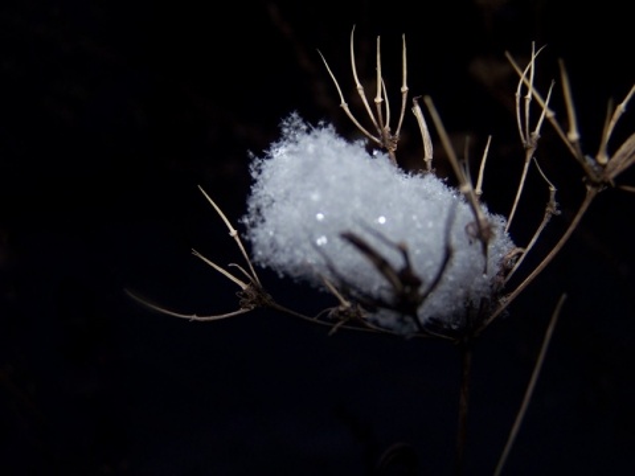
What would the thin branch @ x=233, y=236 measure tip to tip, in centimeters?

1.2 centimeters

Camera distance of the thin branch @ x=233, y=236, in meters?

0.102 meters

